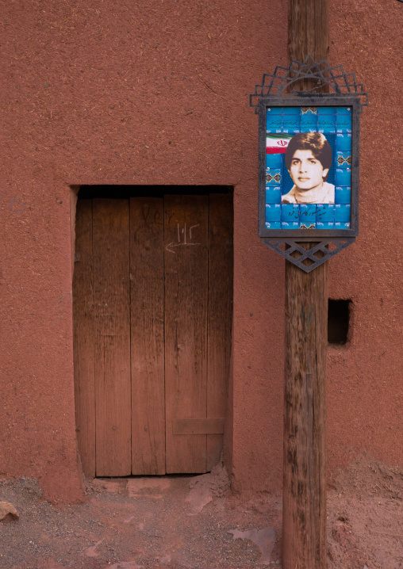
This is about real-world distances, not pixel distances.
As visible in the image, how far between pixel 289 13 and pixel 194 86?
675 mm

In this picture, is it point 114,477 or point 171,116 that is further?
point 114,477

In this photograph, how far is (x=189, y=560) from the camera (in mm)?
2975

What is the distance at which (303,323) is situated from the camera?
2672 mm

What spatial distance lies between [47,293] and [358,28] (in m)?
2.38

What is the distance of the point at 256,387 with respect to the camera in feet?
10.8

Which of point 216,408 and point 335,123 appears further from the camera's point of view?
point 216,408

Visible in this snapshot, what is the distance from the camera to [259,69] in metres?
3.09

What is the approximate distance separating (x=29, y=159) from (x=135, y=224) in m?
0.77

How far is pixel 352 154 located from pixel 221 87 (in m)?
0.95

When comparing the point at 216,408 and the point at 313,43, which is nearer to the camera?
the point at 313,43

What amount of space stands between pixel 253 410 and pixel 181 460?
2.47ft

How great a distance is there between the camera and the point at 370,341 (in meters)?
3.27

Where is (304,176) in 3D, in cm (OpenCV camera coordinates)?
(49, -52, 259)

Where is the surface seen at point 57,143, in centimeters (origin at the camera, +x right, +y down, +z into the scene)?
(-83, -82, 311)

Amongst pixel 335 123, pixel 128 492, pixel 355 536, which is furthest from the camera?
pixel 128 492

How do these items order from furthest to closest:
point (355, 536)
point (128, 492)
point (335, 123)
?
point (128, 492), point (355, 536), point (335, 123)

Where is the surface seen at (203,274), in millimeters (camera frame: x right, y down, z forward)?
(13, -66, 3580)

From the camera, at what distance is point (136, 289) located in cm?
359

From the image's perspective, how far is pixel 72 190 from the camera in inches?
127

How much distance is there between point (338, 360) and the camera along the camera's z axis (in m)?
3.27

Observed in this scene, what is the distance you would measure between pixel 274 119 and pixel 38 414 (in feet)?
7.14

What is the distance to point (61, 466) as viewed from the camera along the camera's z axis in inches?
130
